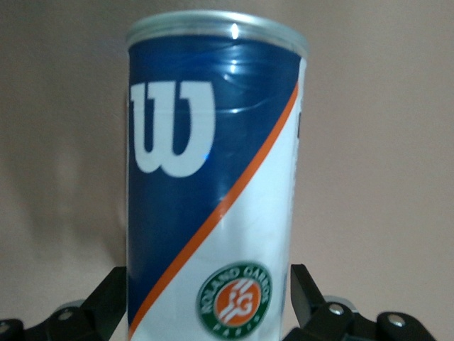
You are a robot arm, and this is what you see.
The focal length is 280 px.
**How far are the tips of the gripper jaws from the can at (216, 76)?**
Roughly 11.8 centimetres.

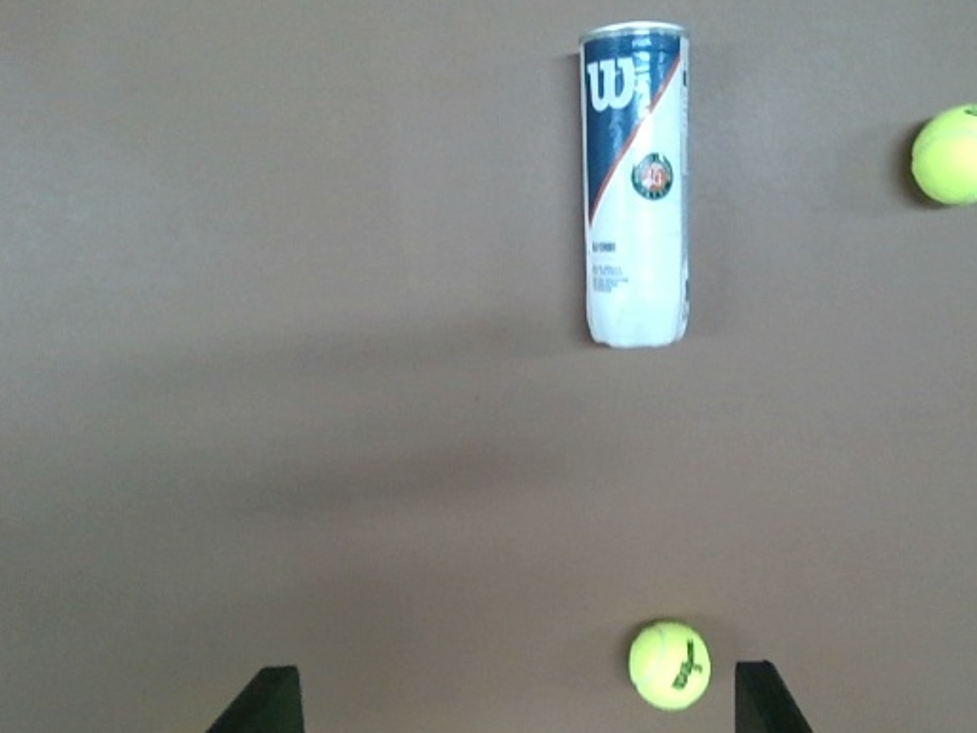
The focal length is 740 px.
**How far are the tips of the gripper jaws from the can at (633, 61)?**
Roughly 41.7 centimetres.

